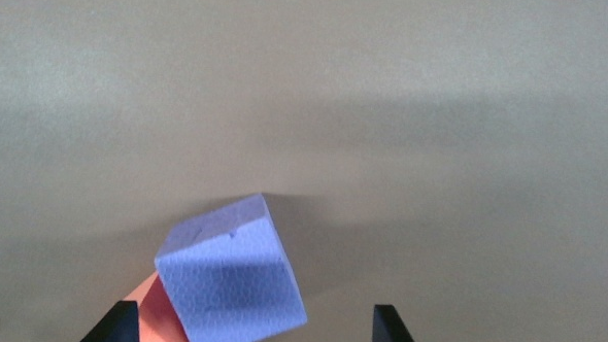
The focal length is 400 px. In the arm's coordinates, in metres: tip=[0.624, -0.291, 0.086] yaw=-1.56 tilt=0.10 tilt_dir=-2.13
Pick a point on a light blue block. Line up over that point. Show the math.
Light blue block: pixel (222, 263)
Going straight down, the gripper lands at: (255, 294)
Gap right in the picture ≈ -0.016 m
Gap up in the picture ≈ 0.016 m
Picture right, in the arm's axes = (cos(yaw), sin(yaw)) = (cos(-1.56), sin(-1.56)) = (0.011, -1.000)
Picture up, in the arm's axes = (-sin(yaw), cos(yaw)) = (1.000, 0.011)
Move = gap right × picture right + gap up × picture up = -0.016 × (0.011, -1.000) + 0.016 × (1.000, 0.011) = (0.016, 0.016) m
Goal = tip + move = (0.624, -0.291) + (0.016, 0.016) = (0.640, -0.275) m
Length of the move = √(0.016² + 0.016²) = 0.023 m
Lined up before the move (within 0.02 m)? 0.023 ≥ 0.02, so no
